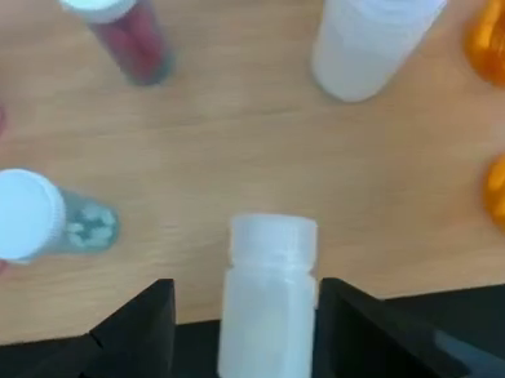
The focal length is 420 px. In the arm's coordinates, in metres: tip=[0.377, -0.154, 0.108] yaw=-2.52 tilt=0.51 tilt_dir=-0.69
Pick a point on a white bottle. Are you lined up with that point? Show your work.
White bottle: pixel (267, 303)
Spot straight below the gripper: (260, 299)
Offset right in the picture ~ 0.002 m
Offset up in the picture ~ -0.002 m
Picture right, in the arm's axes = (cos(yaw), sin(yaw)) = (cos(-2.52), sin(-2.52)) = (-0.813, -0.582)
Picture up, in the arm's axes = (-sin(yaw), cos(yaw)) = (0.582, -0.813)
Move = offset right * picture right + offset up * picture up = 0.002 * (-0.813, -0.582) + (-0.002) * (0.582, -0.813) = (-0.003, 0.000) m
Goal = tip + move = (0.377, -0.154) + (-0.003, 0.000) = (0.374, -0.154) m
Distance to move = sqrt((-0.003)**2 + 0.000**2) = 0.003 m
Lined up (within 0.02 m)? 0.003 < 0.02, so yes
